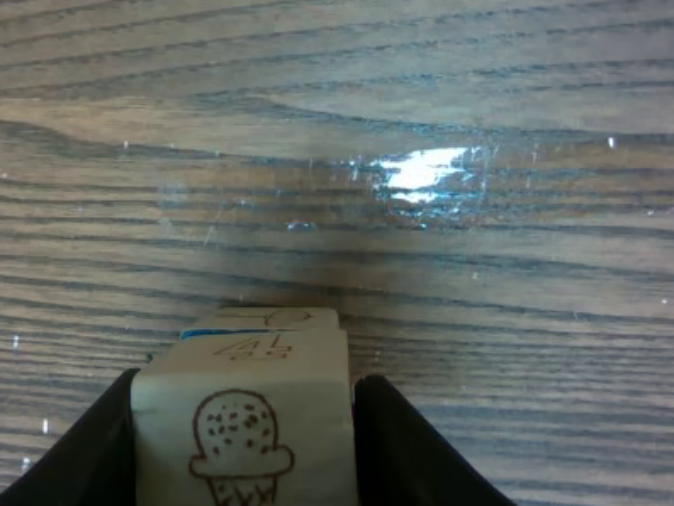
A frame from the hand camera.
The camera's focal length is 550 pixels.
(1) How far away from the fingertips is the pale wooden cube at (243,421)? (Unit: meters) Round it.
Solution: 0.02m in a straight line.
